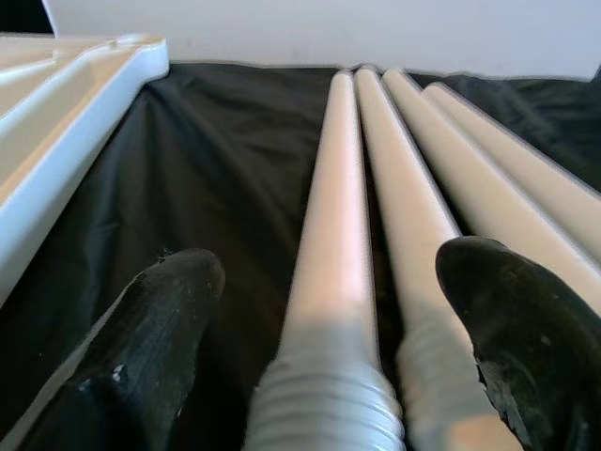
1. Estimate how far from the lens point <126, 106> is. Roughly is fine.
Approximately 33 centimetres.
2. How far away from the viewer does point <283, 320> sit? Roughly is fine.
Approximately 15 centimetres.
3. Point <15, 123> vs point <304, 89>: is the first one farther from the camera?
Nope.
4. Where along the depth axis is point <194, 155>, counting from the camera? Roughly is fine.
Approximately 27 centimetres.
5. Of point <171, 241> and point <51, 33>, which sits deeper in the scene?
Point <51, 33>.
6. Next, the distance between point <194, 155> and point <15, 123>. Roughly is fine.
Approximately 12 centimetres.
